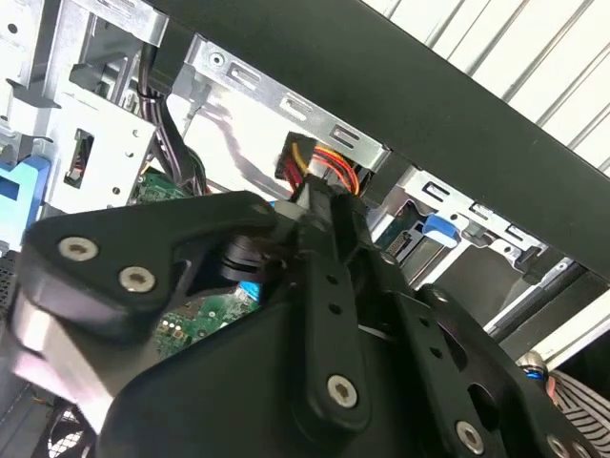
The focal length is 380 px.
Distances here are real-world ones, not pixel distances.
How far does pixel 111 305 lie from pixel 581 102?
0.38 meters

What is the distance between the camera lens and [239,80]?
5.42 inches

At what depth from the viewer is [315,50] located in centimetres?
13.0

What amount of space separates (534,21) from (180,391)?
34.4 centimetres

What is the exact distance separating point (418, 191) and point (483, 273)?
0.363ft

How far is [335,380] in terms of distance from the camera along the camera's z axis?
2.54 inches

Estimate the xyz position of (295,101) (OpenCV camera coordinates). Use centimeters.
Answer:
(-0.3, -4.7, 14.0)

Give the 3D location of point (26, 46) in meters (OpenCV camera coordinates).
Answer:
(-0.103, -0.067, 0.139)

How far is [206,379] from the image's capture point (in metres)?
0.06

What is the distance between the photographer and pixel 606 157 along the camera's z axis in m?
0.33

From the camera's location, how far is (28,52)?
140mm

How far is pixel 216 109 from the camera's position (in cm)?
31.0

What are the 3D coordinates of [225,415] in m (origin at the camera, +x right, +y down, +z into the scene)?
(-0.012, 0.029, 0.059)

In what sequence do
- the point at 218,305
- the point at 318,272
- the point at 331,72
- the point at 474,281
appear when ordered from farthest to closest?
1. the point at 218,305
2. the point at 474,281
3. the point at 331,72
4. the point at 318,272

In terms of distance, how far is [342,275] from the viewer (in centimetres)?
9.5

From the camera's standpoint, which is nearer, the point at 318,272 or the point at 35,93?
the point at 318,272

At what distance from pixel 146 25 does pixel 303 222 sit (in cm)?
8.8

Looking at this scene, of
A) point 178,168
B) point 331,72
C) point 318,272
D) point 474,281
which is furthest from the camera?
point 474,281

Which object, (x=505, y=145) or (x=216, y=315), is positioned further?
(x=216, y=315)

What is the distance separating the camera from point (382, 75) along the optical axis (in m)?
0.13

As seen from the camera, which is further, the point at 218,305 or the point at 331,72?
the point at 218,305

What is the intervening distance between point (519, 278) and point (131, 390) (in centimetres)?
20.2

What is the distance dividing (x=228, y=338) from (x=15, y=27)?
145 millimetres
